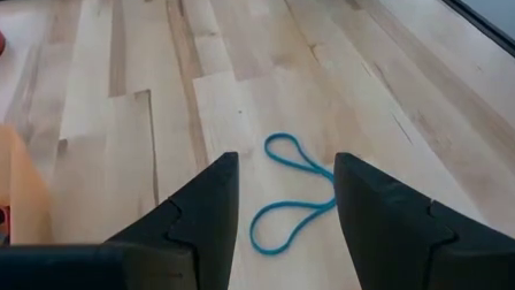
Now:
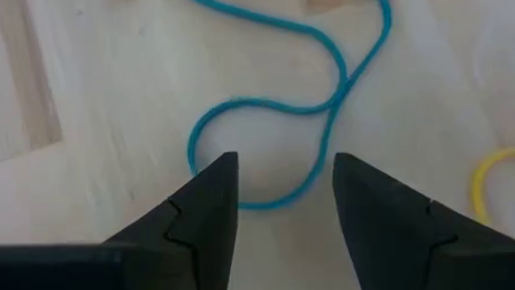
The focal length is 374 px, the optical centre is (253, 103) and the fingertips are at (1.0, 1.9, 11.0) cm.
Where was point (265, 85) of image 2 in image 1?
[296, 196]
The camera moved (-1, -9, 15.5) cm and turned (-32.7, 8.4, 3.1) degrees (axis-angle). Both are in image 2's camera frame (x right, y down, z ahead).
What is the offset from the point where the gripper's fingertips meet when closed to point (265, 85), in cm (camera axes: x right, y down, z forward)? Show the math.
In image 1: (296, 196)
Lens distortion: small
With the camera's turn undone = (296, 196) rotated by (32.7, -8.4, -3.1) degrees = (239, -25)
Disparity in y = -25 − 85 = -110 px
Pixels from centre = -25 − 103 = -128 px
Depth = (focal length × move down − pixels from centre × move ahead) / disparity = (374 × (-9) − (-128) × 15.5) / (-110) = (-3366 − (-1984)) / (-110) = -1382 / (-110) = 12.6 cm
Right of the camera = (x − centre x) × depth / focal length = (265 − 253) × 12.6 / 374 = 0.4 cm
Down from the camera = (y − centre y) × depth / focal length = (85 − 103) × 12.6 / 374 = -0.6 cm
Offset = (right, down, depth) − fingertips = (0.4, -0.6, 12.6) − (1.0, 1.9, 11.0) = (-0.6, -2.5, 1.6) cm
Is that point where the fingertips would close? no
